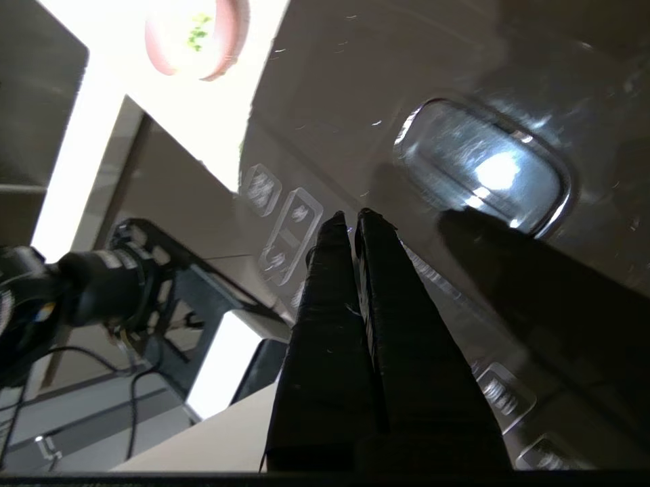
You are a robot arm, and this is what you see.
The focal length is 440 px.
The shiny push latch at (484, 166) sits 15 centimetres from the camera.
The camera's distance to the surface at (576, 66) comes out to 13 centimetres.
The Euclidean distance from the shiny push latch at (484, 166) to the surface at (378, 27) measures 7 centimetres.
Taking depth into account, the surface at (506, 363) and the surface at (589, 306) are 3 centimetres apart.
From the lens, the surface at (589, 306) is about 14 centimetres away.
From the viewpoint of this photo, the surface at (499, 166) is 15 centimetres away.
